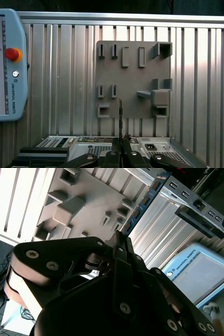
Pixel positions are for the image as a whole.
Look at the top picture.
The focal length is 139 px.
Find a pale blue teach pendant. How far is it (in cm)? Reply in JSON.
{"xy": [15, 97], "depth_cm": 35.6}
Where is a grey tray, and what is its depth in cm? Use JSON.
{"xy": [133, 80], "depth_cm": 38.9}
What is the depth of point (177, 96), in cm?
39.7
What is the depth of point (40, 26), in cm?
39.1
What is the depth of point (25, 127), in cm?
38.9
